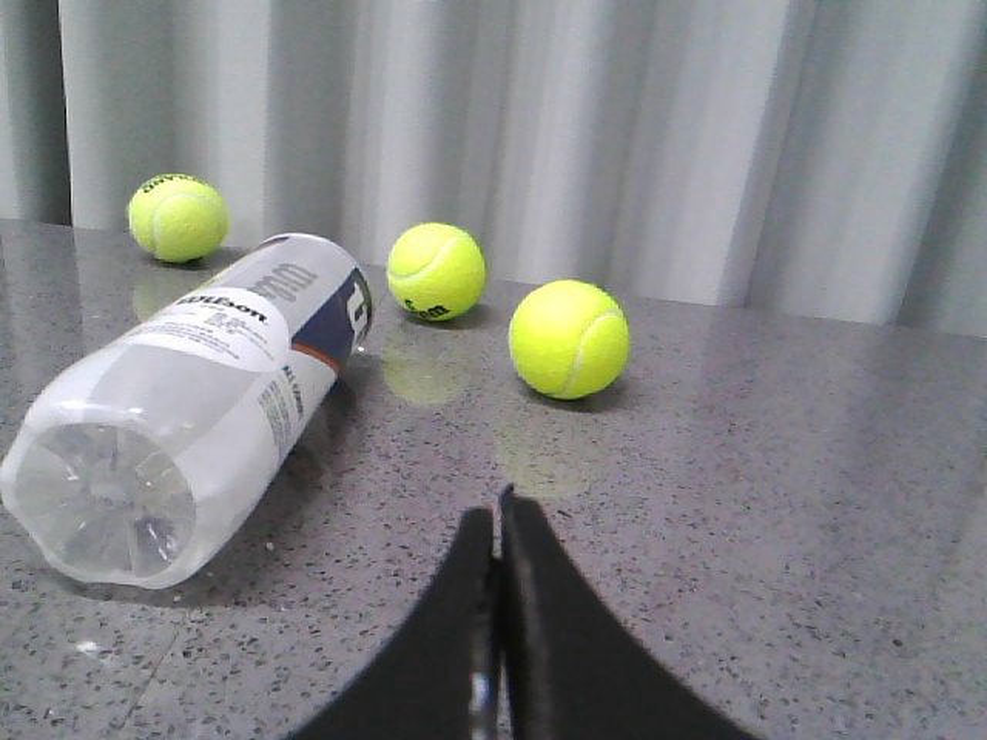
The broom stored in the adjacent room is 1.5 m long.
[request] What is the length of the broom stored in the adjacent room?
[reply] The broom is 1.5 m long.
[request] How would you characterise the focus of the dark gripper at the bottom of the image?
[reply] Somewhat blurry
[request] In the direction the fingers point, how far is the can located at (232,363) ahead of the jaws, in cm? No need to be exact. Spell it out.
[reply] fourteen centimetres
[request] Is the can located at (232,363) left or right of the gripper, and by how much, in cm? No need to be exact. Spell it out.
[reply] nine centimetres left
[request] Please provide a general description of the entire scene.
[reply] Three yellow tennis balls and a clear plastic Wilson container lying on its side rest on a speckled, glossy surface. A pale, pleated curtain-like backdrop stands behind them, and the dark tips of a gripper extend into view from the bottom edge.
